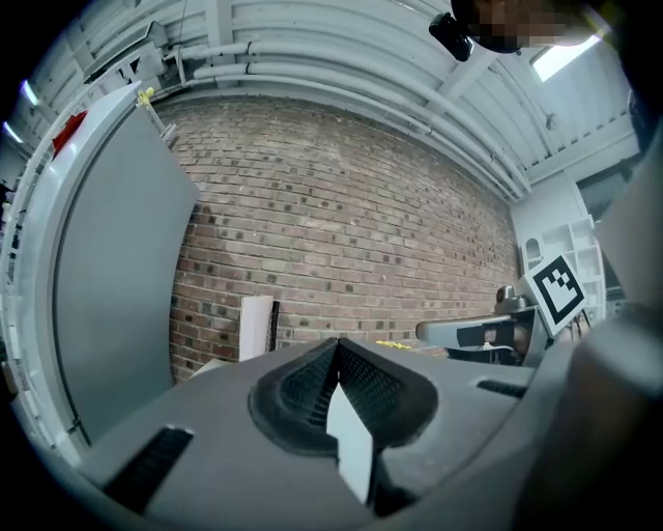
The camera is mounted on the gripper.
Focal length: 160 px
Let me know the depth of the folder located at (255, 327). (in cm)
About 40.2 cm.

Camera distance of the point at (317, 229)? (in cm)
74.7 cm or so.

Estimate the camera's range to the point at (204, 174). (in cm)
Depth: 63.6 cm.

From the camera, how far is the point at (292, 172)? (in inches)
It's roughly 29.9 in from the lens.

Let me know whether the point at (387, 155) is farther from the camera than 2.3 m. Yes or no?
No

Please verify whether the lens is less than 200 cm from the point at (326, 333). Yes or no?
Yes

